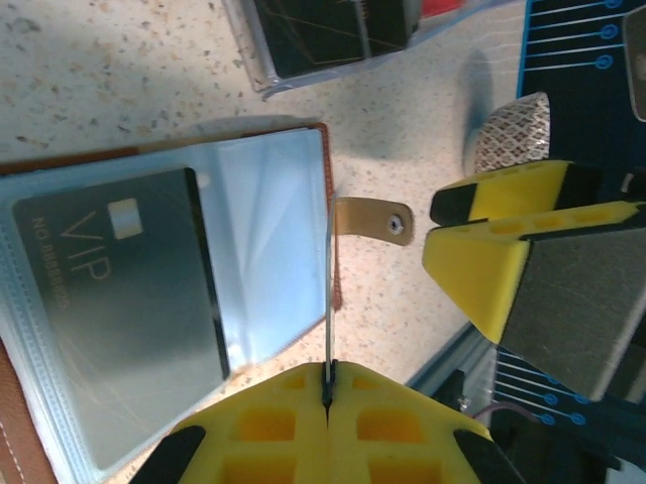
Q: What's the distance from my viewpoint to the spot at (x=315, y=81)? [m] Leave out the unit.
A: 0.159
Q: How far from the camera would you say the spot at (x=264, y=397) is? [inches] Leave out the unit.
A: 2.8
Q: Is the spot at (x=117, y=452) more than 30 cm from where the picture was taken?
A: No
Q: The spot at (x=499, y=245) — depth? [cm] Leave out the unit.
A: 11.8
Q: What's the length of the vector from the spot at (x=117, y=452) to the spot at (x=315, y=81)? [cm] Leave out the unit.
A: 15.1
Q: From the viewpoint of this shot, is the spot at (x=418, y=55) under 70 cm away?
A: Yes
